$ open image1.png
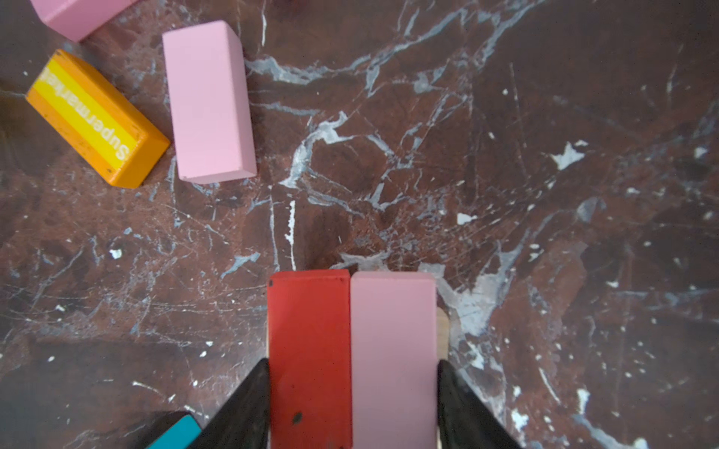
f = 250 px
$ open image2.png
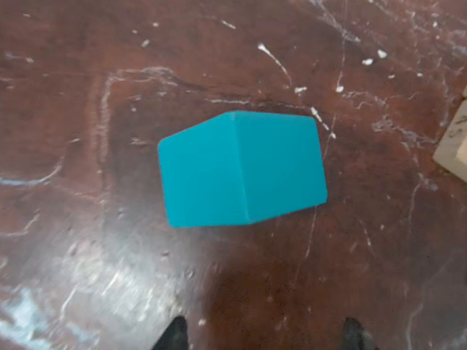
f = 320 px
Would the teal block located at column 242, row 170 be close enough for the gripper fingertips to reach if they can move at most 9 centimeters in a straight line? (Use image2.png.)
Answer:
yes
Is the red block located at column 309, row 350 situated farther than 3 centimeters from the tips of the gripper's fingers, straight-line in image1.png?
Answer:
no
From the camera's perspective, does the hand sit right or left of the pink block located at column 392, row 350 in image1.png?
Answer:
left
